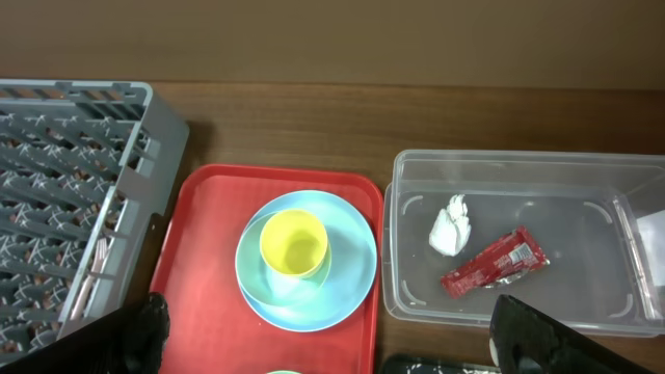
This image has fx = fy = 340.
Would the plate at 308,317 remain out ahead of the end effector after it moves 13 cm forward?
yes
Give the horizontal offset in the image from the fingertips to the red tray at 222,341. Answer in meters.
0.136 m to the left to line up with the red tray at 222,341.
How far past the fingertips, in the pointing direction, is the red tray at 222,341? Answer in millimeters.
Around 232 mm to go.
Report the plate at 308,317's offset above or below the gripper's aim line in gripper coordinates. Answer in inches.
The gripper's vertical error to the plate at 308,317, expressed in its own frame, is 10.0 in down.
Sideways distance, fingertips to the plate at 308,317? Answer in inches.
It comes to 1.1 in to the left.
